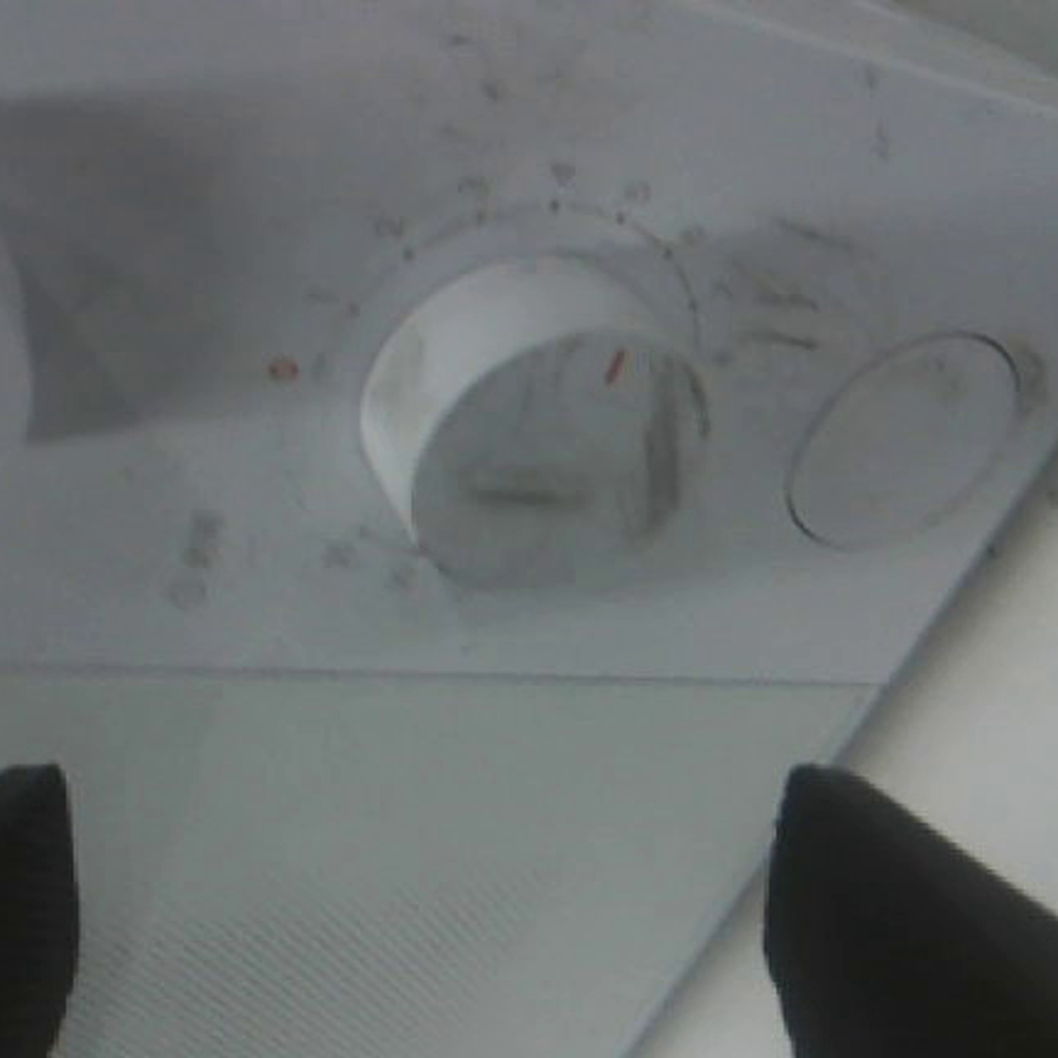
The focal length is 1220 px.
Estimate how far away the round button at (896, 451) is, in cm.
16.4
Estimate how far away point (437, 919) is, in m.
0.21
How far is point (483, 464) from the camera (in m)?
0.13
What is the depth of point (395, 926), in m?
0.21
